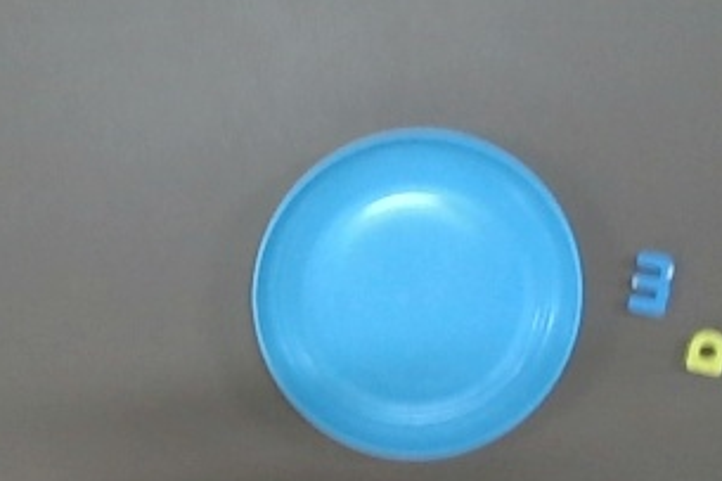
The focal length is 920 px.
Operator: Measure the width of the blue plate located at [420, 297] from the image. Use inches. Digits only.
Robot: 7.7
